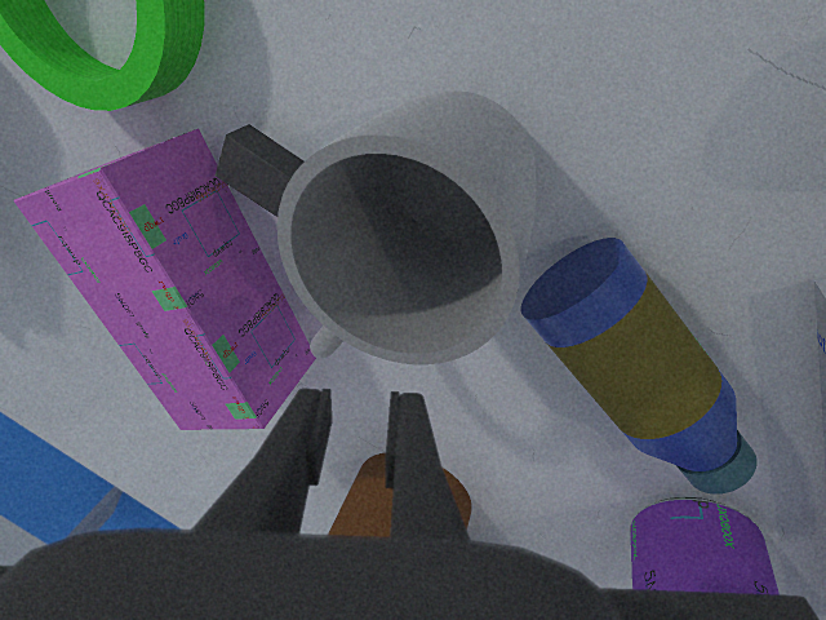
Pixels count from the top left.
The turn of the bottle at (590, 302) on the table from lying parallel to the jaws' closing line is 44°.
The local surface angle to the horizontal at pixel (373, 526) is 90°.
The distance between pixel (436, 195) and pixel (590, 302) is 82 millimetres.
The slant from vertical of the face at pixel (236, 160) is 90°.
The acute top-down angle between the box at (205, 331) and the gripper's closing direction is 68°.
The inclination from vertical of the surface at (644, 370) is 69°.
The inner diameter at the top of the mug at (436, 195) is 66 millimetres.
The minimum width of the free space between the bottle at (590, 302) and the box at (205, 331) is 135 millimetres.
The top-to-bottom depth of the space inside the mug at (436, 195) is 80 millimetres.
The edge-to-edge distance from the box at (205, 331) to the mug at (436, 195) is 50 millimetres.
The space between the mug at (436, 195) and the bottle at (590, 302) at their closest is 20 millimetres.
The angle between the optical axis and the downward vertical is 38°.
